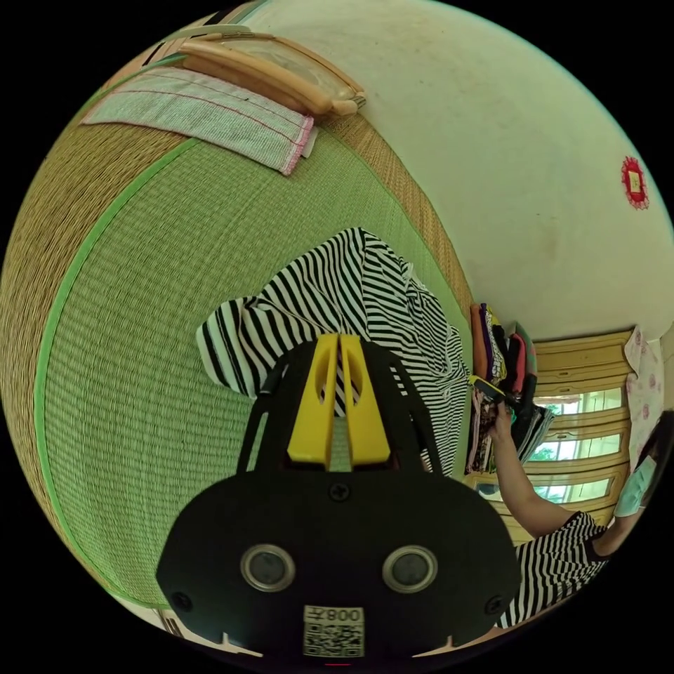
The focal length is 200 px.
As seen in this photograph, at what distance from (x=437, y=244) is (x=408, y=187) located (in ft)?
0.84

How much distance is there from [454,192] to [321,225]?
0.77 m

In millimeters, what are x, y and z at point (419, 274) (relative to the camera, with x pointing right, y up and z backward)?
(222, 183, -498)

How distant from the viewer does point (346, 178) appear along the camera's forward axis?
314 mm

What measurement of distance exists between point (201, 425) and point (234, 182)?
0.858 feet

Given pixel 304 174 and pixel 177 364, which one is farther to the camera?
pixel 304 174

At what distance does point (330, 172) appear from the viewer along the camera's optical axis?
284 millimetres

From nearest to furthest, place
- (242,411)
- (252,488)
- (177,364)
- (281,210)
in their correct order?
(252,488)
(177,364)
(242,411)
(281,210)

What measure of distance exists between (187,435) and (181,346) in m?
0.08

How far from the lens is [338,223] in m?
0.29

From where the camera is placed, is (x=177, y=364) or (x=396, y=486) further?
(x=177, y=364)

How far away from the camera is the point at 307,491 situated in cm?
4.7

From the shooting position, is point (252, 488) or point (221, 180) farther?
point (221, 180)

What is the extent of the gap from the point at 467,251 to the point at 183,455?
4.184 feet

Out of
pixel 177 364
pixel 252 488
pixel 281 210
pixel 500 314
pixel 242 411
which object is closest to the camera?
pixel 252 488

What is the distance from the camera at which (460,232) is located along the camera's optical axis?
0.79 metres

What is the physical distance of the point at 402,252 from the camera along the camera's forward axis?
1.438 ft

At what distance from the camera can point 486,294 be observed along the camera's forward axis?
3.689ft

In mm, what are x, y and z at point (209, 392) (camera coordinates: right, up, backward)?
(-115, -45, -151)

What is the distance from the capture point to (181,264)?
13.6 cm

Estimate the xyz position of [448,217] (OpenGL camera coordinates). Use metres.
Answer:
(0.517, 0.581, -0.737)

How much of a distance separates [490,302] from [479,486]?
178.7 centimetres

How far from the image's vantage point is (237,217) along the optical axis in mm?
174
